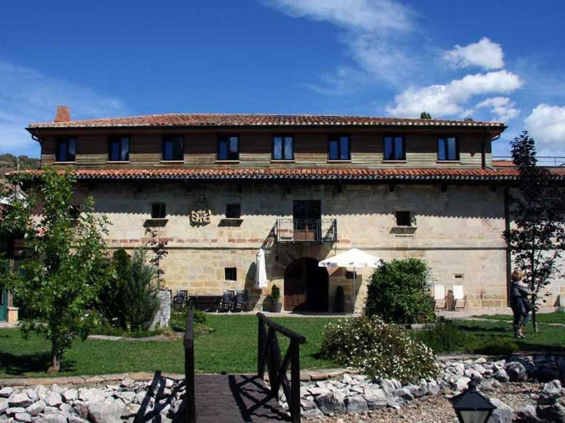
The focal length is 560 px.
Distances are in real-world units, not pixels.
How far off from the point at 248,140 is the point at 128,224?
21.6 feet

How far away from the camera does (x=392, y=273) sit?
61.3ft

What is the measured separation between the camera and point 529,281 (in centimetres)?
1562

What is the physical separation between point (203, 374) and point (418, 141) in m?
18.8

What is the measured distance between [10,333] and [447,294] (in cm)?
1719

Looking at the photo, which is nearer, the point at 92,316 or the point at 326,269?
the point at 92,316

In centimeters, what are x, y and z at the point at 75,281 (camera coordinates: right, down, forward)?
(-375, 128, 1026)

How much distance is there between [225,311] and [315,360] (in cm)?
1282

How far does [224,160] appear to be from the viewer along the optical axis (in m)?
25.8

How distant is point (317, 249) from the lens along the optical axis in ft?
80.1

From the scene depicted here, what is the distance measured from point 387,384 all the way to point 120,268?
28.0ft

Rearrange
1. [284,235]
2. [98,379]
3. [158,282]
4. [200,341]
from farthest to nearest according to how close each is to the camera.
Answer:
[284,235] > [158,282] > [200,341] > [98,379]

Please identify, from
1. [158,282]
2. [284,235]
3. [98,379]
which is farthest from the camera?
[284,235]

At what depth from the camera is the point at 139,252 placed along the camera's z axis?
1635 centimetres

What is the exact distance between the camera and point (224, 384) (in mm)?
9266

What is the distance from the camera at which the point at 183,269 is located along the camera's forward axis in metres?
24.6

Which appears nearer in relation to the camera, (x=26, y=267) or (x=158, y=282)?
(x=26, y=267)

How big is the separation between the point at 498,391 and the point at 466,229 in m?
14.7

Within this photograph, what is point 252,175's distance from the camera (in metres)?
24.1

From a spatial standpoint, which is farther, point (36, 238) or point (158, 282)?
point (158, 282)

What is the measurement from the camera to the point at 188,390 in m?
7.03

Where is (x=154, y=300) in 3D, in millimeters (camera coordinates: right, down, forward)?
(-3397, 2385, 15022)

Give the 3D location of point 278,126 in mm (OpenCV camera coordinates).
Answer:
(-175, -3822, 25205)
